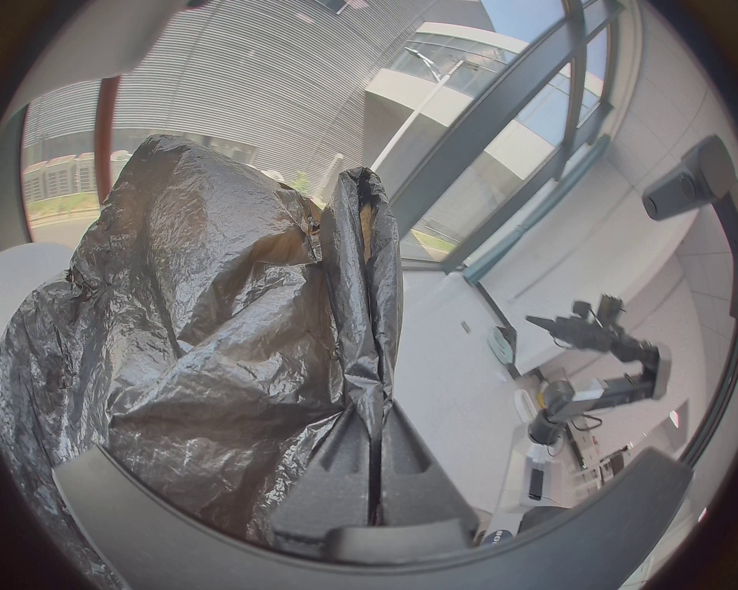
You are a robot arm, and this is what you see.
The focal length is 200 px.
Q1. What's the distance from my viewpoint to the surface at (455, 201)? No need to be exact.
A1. 4 feet

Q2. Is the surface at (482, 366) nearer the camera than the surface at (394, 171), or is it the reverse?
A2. The surface at (394, 171)

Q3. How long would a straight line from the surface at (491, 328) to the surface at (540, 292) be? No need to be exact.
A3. 3 feet

